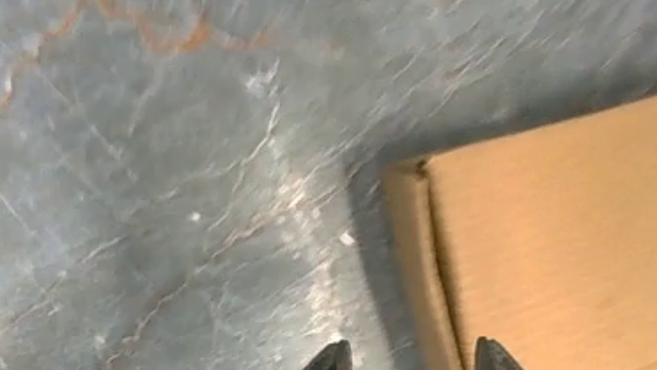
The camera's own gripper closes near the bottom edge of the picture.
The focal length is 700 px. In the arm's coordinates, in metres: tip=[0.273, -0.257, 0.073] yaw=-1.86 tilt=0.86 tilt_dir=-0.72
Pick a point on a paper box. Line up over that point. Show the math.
Paper box: pixel (604, 248)
Spot straight below the gripper: (323, 316)
Offset right in the picture: about 0.078 m
Offset up in the picture: about 0.018 m
Picture right, in the arm's axes = (cos(yaw), sin(yaw)) = (cos(-1.86), sin(-1.86)) = (-0.285, -0.958)
Picture up, in the arm's axes = (-sin(yaw), cos(yaw)) = (0.958, -0.285)
Move = offset right * picture right + offset up * picture up = 0.078 * (-0.285, -0.958) + 0.018 * (0.958, -0.285) = (-0.005, -0.080) m
Goal = tip + move = (0.273, -0.257) + (-0.005, -0.080) = (0.268, -0.337) m
Length of the move = sqrt((-0.005)^2 + (-0.080)^2) = 0.080 m
Lined up before the move (within 0.02 m)? 0.080 >= 0.02, so no
